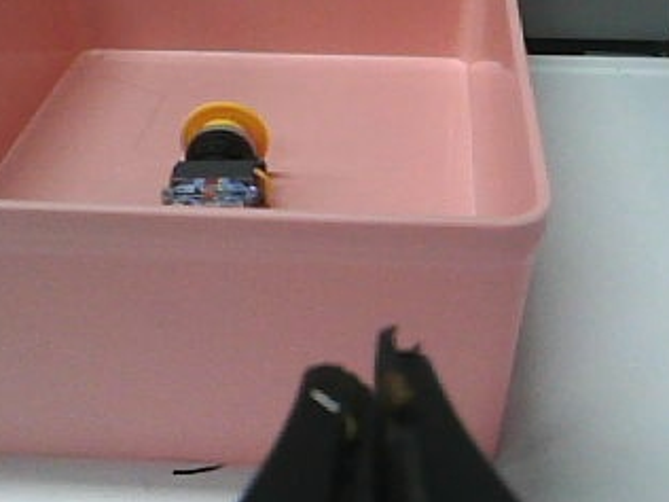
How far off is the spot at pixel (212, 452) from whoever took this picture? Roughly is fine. around 33 cm
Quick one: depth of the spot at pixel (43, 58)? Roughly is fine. around 53 cm
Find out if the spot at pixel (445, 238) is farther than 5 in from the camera yes
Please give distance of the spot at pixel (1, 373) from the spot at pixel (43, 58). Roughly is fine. around 26 cm
